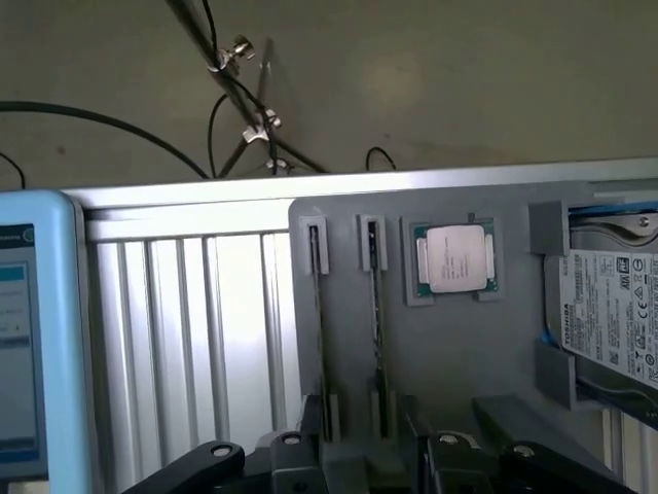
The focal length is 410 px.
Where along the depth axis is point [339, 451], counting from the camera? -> 27.2 centimetres
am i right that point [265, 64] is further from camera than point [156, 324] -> Yes
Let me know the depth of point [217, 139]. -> 110.5 centimetres
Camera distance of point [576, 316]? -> 23.5 centimetres
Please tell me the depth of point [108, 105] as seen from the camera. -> 110.7 centimetres
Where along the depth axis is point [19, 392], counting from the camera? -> 24.0 centimetres
